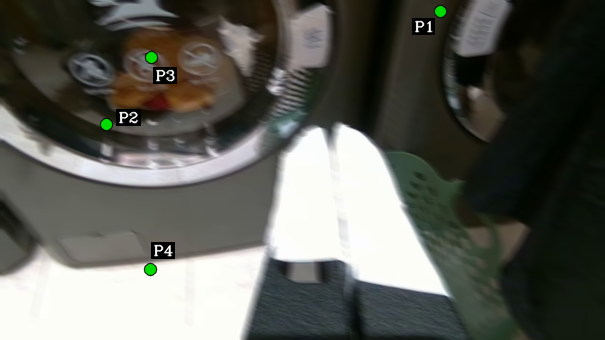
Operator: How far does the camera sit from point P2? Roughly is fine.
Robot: 71 centimetres
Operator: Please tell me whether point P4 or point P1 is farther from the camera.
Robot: point P4
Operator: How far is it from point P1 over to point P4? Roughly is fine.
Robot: 81 centimetres
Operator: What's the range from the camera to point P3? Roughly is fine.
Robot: 63 centimetres
